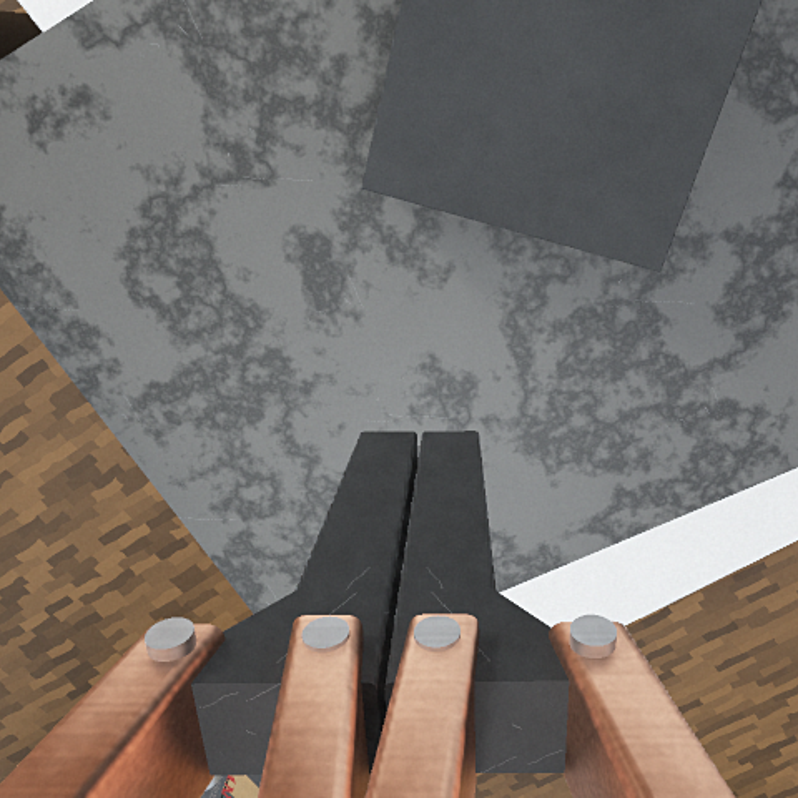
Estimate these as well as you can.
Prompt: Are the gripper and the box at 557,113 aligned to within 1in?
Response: no

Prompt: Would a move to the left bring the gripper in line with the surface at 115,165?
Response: yes

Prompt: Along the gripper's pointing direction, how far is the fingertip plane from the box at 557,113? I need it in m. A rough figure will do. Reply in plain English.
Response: Ignoring sideways offset, the box at 557,113 is ahead of the fingertips along the approach axis by 0.30m.

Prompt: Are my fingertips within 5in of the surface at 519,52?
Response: no

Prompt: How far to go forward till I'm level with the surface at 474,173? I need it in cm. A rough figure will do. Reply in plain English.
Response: The approach-axis offset between the TCP and the surface at 474,173 is 30cm.

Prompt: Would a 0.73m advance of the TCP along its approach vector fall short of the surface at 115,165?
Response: no

